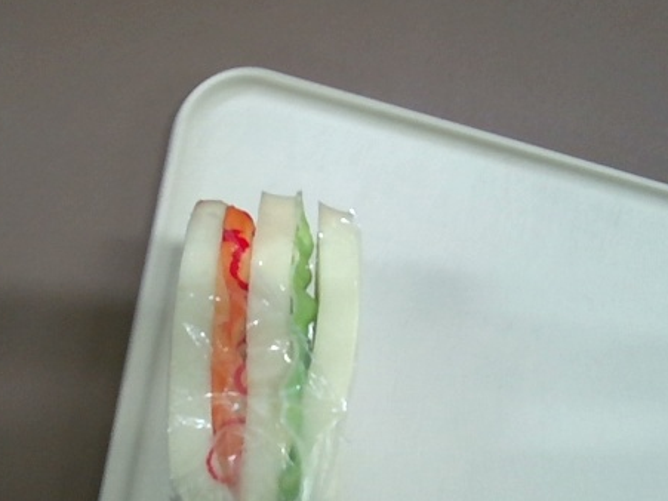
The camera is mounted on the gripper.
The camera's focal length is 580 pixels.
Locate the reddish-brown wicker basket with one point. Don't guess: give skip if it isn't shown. skip
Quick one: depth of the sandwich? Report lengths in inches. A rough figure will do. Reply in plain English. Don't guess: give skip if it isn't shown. The camera is 5 in from the sandwich.
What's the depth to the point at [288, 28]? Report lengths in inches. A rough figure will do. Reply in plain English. The depth is 11 in.
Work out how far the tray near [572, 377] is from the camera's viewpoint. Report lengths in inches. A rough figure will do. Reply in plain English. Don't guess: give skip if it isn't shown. Roughly 12 in.
